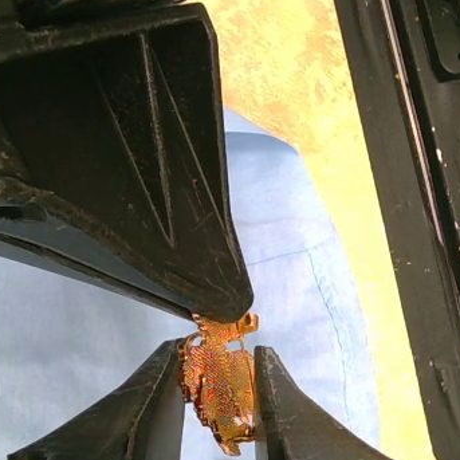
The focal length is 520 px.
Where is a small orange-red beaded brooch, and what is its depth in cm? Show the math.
Pixel: (217, 376)
Edge pixels: (215, 437), (220, 323)
Size in pixels = √((220 − 215)² + (437 − 323)²) = 114 px
Real size ≈ 3.1 cm
Depth = focal length × real size / size in pixels = 520 × 3.1 / 114 = 14.1 cm
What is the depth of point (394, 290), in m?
0.29
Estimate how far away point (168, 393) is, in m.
0.11
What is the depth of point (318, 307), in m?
0.28
